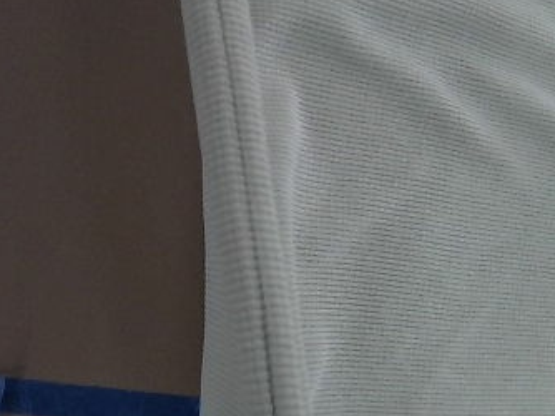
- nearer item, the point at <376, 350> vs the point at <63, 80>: the point at <63, 80>
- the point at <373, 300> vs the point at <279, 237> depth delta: 105 millimeters
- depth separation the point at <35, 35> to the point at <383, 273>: 55 millimeters
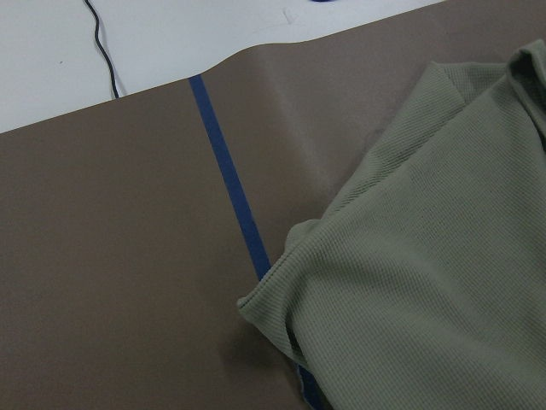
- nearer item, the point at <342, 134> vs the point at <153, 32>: the point at <342, 134>
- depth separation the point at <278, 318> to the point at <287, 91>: 69 millimeters
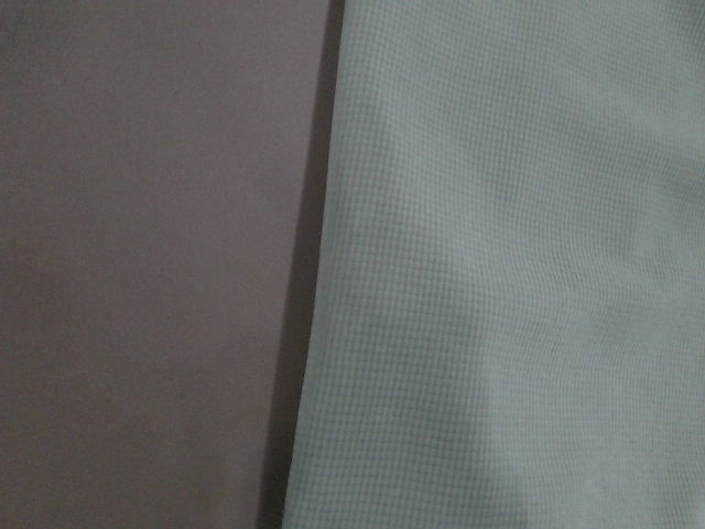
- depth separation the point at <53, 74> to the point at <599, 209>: 52 millimeters
